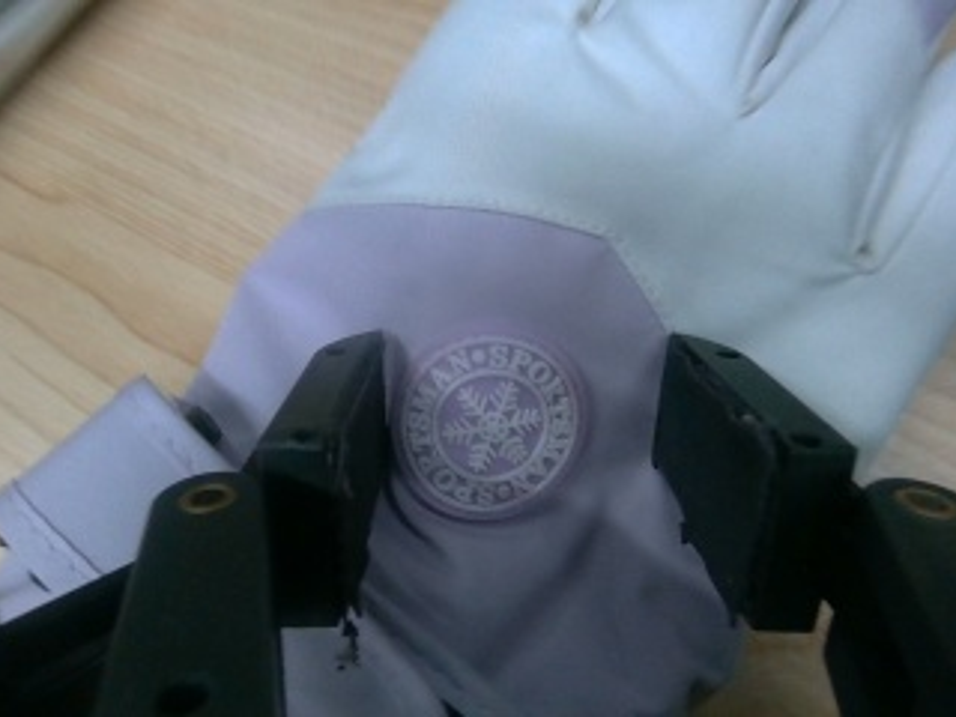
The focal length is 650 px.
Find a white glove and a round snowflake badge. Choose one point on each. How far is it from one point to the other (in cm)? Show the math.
White glove: at (643, 168), depth ~ 9.9 cm
Round snowflake badge: at (488, 410), depth ~ 9.3 cm
Gap in the image plane ~ 4.4 cm
Depth gap = 9.9 - 9.3 = 0.6 cm
Distance = sqrt(gap in the image plane**2 + depth gap**2) = sqrt(4.4**2 + 0.6**2) = 4.4 cm
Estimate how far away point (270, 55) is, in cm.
16.1
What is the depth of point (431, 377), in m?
0.095
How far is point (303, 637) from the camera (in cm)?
7.5
